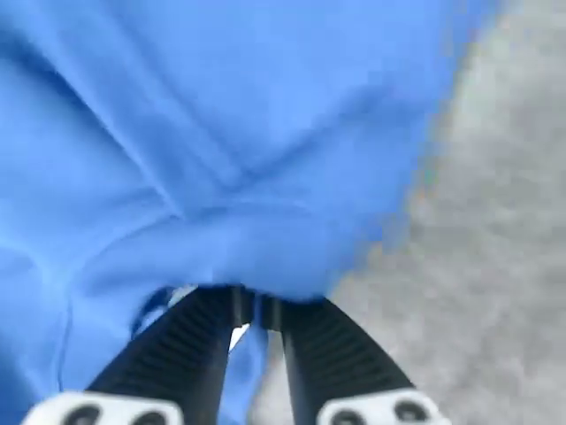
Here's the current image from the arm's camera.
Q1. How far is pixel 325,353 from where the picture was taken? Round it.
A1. 9 centimetres.

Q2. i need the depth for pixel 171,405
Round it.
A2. 7 centimetres.

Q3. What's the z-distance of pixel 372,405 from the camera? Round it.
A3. 7 centimetres.

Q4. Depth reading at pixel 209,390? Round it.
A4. 9 centimetres.

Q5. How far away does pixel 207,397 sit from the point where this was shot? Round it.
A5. 9 centimetres.

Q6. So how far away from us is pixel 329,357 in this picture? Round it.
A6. 9 centimetres.

